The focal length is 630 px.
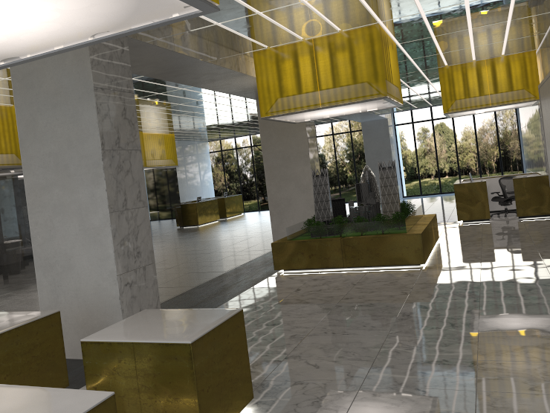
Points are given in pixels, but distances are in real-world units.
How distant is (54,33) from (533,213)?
23.1 m

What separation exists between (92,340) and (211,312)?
152 centimetres

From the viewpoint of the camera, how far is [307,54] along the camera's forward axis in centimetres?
1666

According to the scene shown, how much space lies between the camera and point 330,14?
14.3m

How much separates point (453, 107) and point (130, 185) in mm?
18514

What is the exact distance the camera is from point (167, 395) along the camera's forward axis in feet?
20.4

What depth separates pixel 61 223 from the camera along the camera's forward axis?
998 centimetres

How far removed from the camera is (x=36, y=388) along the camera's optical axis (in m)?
4.84

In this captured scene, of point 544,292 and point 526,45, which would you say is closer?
point 544,292

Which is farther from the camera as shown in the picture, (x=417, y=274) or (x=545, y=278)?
(x=417, y=274)

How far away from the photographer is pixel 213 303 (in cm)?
1416

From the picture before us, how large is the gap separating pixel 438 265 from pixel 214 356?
11244mm

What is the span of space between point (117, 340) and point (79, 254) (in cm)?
394

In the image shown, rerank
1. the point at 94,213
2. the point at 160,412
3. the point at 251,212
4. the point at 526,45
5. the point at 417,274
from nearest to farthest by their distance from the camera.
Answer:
the point at 160,412
the point at 94,213
the point at 417,274
the point at 526,45
the point at 251,212

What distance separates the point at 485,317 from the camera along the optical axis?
11.3 metres

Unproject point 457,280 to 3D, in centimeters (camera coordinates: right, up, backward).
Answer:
(362, -154, -1471)

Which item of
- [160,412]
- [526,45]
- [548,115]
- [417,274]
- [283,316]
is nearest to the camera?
[160,412]

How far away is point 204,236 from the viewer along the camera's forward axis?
32147 millimetres

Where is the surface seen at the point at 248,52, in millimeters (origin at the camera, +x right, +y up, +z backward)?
(-690, 4023, -16985)

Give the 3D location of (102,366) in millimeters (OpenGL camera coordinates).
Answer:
(-1758, -1671, -6404)

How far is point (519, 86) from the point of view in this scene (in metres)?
25.8

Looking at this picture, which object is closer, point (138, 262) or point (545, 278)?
point (138, 262)

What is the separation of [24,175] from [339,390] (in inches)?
233
